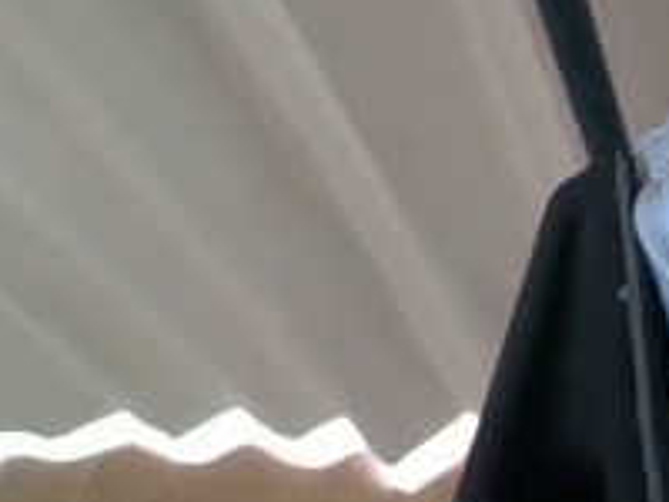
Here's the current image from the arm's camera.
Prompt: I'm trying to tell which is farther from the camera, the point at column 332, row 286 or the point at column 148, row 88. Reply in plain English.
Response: From the camera's viewpoint, the farther of the point at column 332, row 286 and the point at column 148, row 88 is the point at column 332, row 286.

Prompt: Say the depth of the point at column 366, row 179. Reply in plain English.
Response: Relative to the camera, the point at column 366, row 179 sits at a depth of 0.939 m.

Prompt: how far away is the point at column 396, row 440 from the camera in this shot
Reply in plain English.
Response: From the lens, the point at column 396, row 440 is about 1.369 m away.

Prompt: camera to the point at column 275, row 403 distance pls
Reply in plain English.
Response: The point at column 275, row 403 lies at roughly 1.359 m from the camera.

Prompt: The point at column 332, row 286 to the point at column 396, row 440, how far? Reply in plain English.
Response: The Euclidean distance from the point at column 332, row 286 to the point at column 396, row 440 measures 0.322 m.

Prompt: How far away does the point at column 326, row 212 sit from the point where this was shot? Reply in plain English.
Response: The camera sees the point at column 326, row 212 at a depth of 1.030 m.

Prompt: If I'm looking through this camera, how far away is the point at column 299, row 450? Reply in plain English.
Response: The scene depth at the point at column 299, row 450 is 1.464 m.

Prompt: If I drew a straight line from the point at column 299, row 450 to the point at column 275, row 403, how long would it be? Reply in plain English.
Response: The distance from the point at column 299, row 450 to the point at column 275, row 403 is 0.131 m.

